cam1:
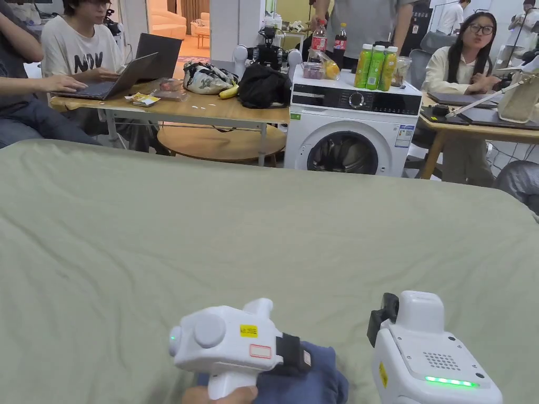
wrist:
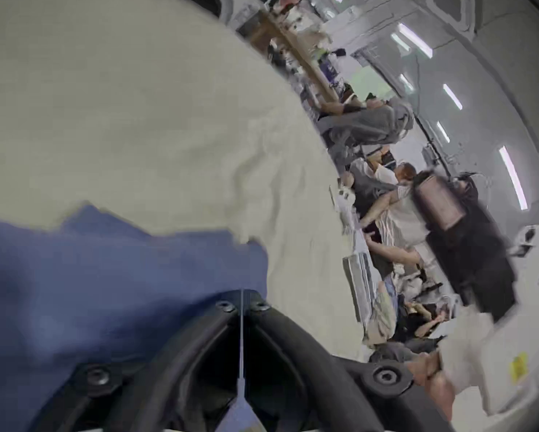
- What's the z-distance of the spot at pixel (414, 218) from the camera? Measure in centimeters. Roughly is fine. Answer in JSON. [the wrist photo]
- {"result_cm": 105}
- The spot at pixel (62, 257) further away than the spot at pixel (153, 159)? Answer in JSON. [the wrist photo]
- {"result": false}
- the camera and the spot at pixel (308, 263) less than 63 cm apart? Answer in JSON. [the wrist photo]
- {"result": true}
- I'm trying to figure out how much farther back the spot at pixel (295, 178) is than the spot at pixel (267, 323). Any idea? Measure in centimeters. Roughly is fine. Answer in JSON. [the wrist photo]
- {"result_cm": 31}
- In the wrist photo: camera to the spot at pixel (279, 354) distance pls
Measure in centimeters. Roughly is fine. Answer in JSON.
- {"result_cm": 7}
